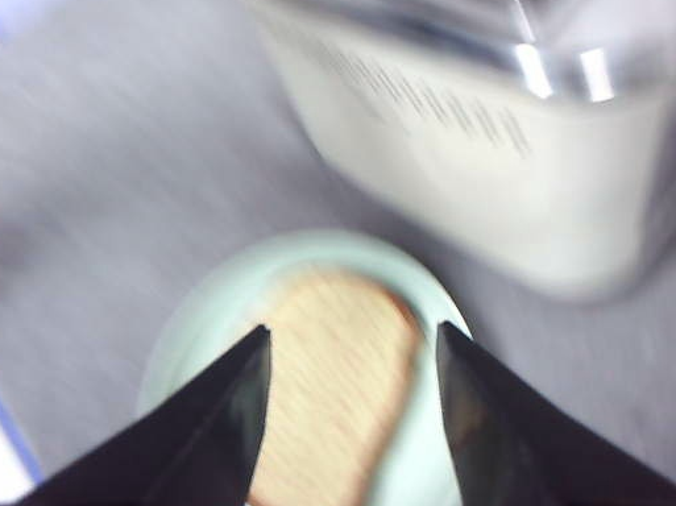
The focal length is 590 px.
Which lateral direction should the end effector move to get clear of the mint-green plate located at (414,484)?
left

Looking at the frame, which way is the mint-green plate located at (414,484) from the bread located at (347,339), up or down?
down

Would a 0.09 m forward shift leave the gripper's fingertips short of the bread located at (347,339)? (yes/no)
yes

